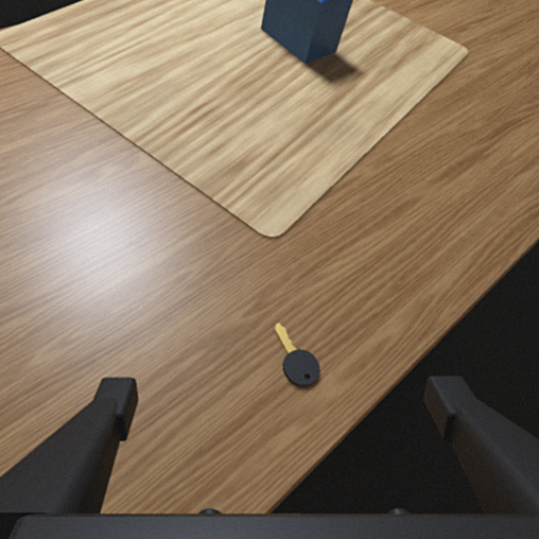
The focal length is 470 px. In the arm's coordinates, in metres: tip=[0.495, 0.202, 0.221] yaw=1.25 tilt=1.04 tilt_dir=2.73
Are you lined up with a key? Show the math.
Key: at (297, 361)
Where the gripper would land if lowered vertically: (223, 486)
Error right in the picture ≈ 0.048 m
Error up in the picture ≈ 0.077 m
Picture right, in the arm's axes = (cos(yaw), sin(yaw)) = (cos(1.25), sin(1.25)) = (0.315, 0.949)
Picture up, in the arm's axes = (-sin(yaw), cos(yaw)) = (-0.949, 0.315)
Move = error right * picture right + error up * picture up = 0.048 * (0.315, 0.949) + 0.077 * (-0.949, 0.315) = (-0.058, 0.070) m
Target = tip + move = (0.495, 0.202) + (-0.058, 0.070) = (0.437, 0.272) m
Length of the move = sqrt((-0.058)^2 + 0.070^2) = 0.091 m
Lined up (within 0.02 m)? 0.091 >= 0.02, so no
